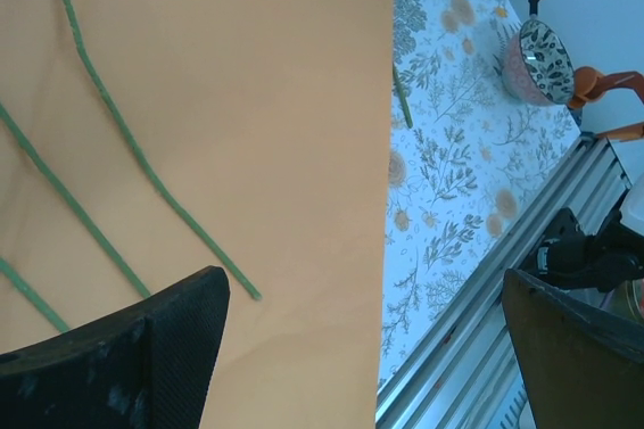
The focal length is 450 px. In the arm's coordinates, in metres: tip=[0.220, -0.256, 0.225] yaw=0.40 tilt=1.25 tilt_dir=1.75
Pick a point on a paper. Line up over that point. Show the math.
Paper: at (244, 59)
Going straight down, the gripper lands at: (200, 321)
Offset right in the image ≈ 0.008 m
Offset up in the image ≈ 0.222 m
Image right, in the arm's axes = (cos(yaw), sin(yaw)) = (cos(0.40), sin(0.40)) = (0.921, 0.389)
Image up, in the arm's axes = (-sin(yaw), cos(yaw)) = (-0.389, 0.921)
Move = offset right × image right + offset up × image up = 0.008 × (0.921, 0.389) + 0.222 × (-0.389, 0.921) = (-0.079, 0.208) m
Goal = tip + move = (0.220, -0.256) + (-0.079, 0.208) = (0.141, -0.048) m
Length of the move = √((-0.079)² + 0.208²) = 0.222 m
Lined up already (within 0.02 m)? 0.222 ≥ 0.02, so no
